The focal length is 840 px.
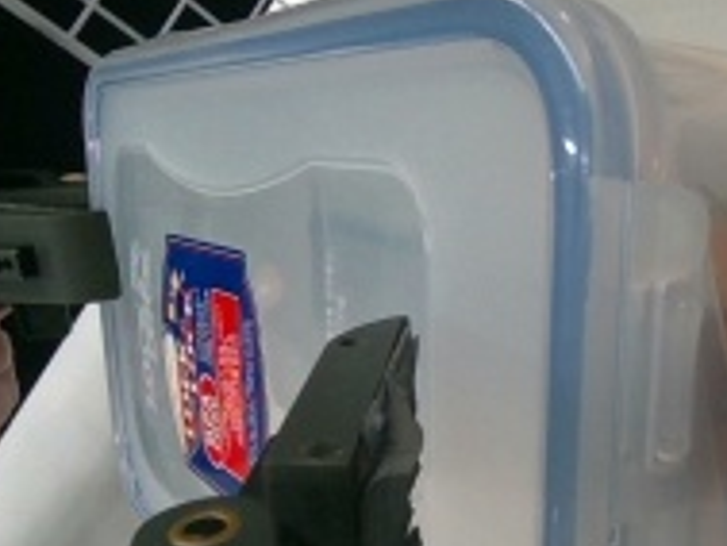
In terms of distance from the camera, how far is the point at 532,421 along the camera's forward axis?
0.08 meters

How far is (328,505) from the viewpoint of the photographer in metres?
0.07

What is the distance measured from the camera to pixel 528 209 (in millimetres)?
82

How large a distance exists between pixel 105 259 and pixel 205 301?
49mm

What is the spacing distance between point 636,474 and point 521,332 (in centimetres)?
1.8

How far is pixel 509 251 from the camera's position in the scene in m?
0.09

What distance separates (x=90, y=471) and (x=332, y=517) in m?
0.37

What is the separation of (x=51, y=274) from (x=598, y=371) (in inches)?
7.10

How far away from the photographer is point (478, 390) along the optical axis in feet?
0.29

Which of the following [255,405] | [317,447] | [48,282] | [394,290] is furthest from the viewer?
[48,282]

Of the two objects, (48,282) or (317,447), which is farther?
(48,282)

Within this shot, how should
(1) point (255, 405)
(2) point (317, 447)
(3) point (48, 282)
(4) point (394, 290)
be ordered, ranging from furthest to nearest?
(3) point (48, 282) > (1) point (255, 405) > (4) point (394, 290) > (2) point (317, 447)

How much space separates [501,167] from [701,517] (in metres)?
0.04

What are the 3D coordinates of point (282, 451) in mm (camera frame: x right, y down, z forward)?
(-6, 15, 71)

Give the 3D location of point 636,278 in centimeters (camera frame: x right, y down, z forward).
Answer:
(2.6, 0.0, 7.6)

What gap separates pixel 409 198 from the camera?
0.10 metres

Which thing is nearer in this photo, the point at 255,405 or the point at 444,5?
the point at 444,5

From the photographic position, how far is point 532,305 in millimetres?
82

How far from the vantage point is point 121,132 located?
22.4 cm

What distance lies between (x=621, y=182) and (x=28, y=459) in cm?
45.7

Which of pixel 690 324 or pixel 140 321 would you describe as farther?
pixel 140 321

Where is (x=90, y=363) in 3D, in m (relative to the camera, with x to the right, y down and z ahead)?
(-0.142, 0.049, 0.473)

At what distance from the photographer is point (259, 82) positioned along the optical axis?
150 millimetres
